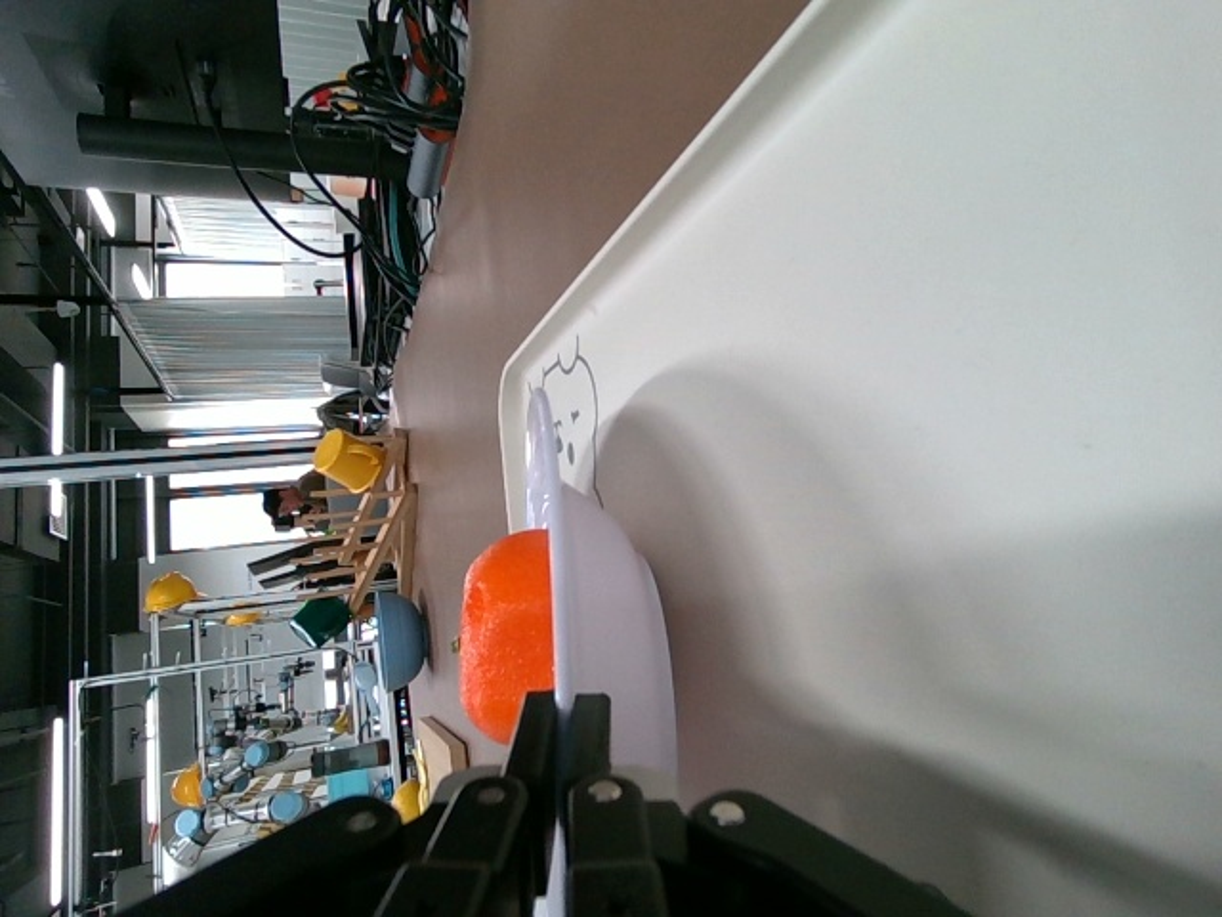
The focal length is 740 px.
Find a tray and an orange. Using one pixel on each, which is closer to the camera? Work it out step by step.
Tray: at (953, 384), depth ≈ 13.3 cm
Orange: at (505, 629), depth ≈ 20.9 cm
Depths: 13.3 < 20.9
Closer: tray
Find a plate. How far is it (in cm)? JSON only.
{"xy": [623, 610], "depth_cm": 17.5}
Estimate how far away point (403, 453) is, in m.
1.04
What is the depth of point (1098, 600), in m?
0.11
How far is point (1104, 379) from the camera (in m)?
0.11
